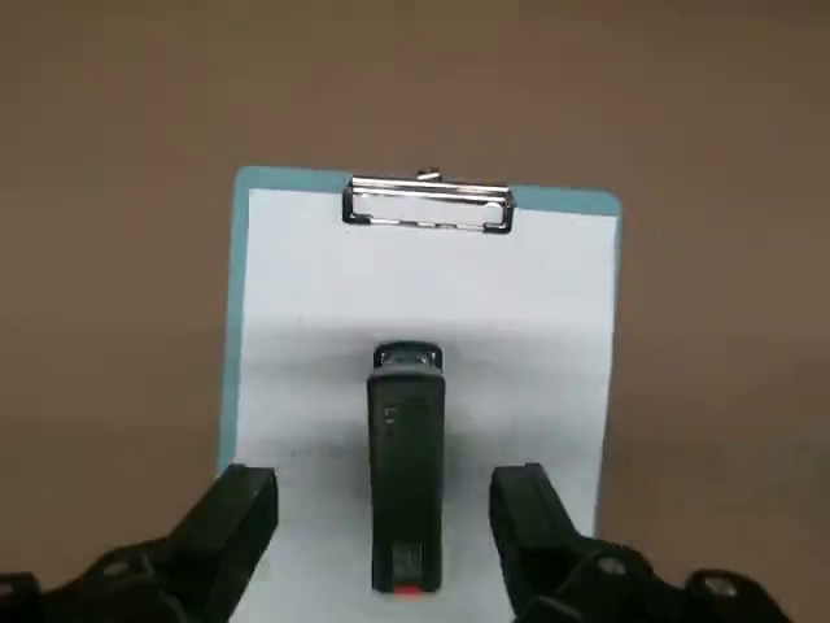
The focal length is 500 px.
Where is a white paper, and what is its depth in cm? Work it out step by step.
Location: (516, 305)
Opposite edges: (239, 405), (603, 425)
Size in pixels = √((603 − 239)² + (425 − 405)²) = 365 px
Actual size ≈ 21.0 cm
Distance from the camera = focal length × actual size / size in pixels = 500 × 21.0 / 365 = 28.8 cm
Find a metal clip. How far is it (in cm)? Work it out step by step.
Location: (428, 187)
Opposite edges: (342, 194), (515, 205)
Size in pixels = √((515 − 342)² + (205 − 194)²) = 173 px
Actual size ≈ 9.6 cm
Distance from the camera = focal length × actual size / size in pixels = 500 × 9.6 / 173 = 27.7 cm
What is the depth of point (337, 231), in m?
0.284
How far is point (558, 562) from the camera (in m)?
0.098
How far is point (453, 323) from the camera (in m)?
0.287
